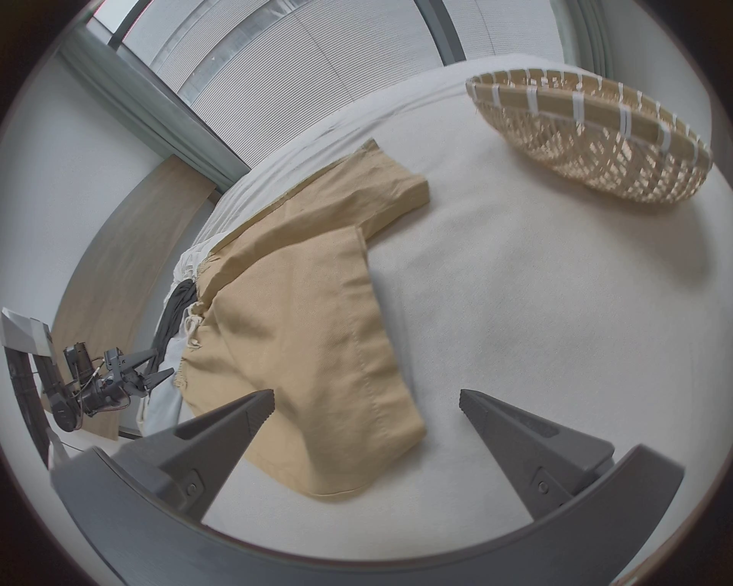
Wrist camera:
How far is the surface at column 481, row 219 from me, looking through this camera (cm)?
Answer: 14 centimetres.
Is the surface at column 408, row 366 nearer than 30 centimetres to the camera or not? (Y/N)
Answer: Y.
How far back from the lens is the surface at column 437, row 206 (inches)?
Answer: 7 inches.
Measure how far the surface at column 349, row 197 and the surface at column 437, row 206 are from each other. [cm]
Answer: 8 centimetres.
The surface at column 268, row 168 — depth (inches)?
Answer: 26 inches.
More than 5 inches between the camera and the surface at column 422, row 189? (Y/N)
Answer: Y.
